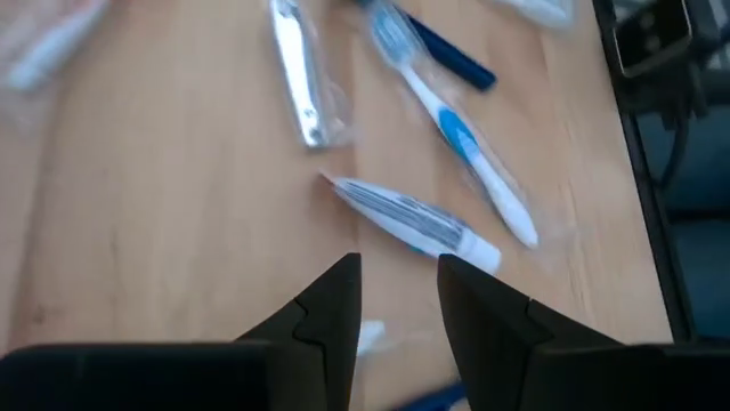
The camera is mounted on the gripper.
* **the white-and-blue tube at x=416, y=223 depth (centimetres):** 17.3
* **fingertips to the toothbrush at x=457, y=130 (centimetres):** 12.1
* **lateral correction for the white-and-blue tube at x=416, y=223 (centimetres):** 1.3 right
